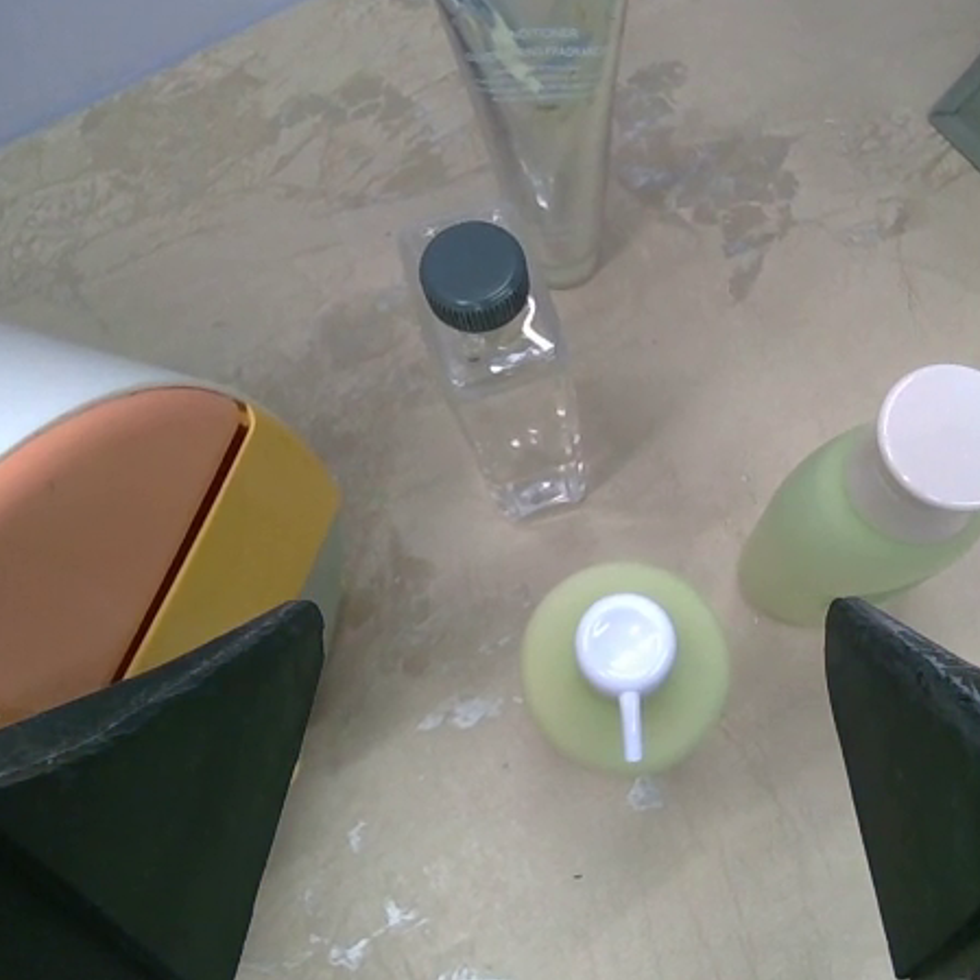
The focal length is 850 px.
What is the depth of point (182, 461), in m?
0.241
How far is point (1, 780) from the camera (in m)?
0.073
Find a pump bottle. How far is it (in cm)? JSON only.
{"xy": [625, 662], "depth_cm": 24.9}
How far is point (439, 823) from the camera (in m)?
0.390
